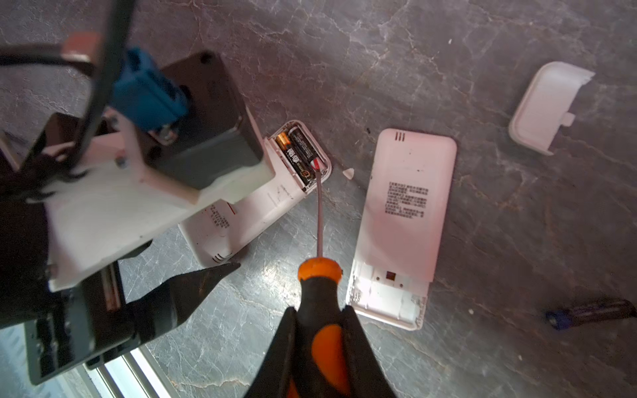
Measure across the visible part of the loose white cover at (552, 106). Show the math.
Actual span ~ 3.6 cm
Edges: (525, 92), (574, 117)
Span in the image = sqrt((574 - 525)**2 + (117 - 92)**2) = 55 px
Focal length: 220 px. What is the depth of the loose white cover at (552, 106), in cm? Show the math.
Distance = focal length * actual span / span in the image = 220 * 3.6 / 55 = 14.4 cm
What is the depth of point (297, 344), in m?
0.074
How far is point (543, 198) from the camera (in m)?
0.154
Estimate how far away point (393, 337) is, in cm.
16.6
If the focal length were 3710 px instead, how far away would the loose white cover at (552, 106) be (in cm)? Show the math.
Distance = focal length * actual span / span in the image = 3710 * 3.6 / 55 = 242.8 cm
